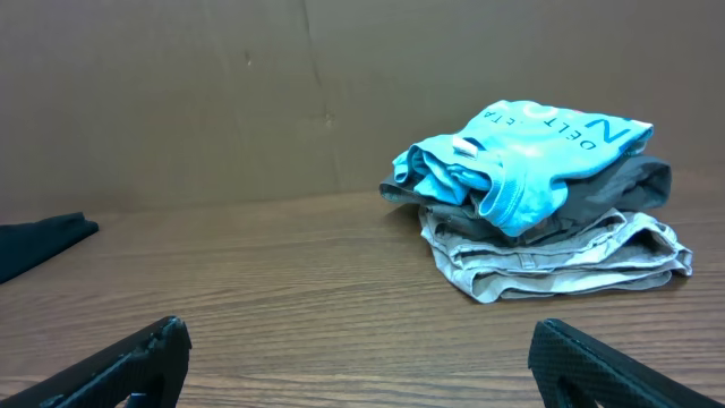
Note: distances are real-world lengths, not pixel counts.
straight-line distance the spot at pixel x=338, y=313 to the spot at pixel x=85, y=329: 28 cm
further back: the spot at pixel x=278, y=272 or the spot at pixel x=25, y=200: the spot at pixel x=25, y=200
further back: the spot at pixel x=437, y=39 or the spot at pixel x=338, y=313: the spot at pixel x=437, y=39
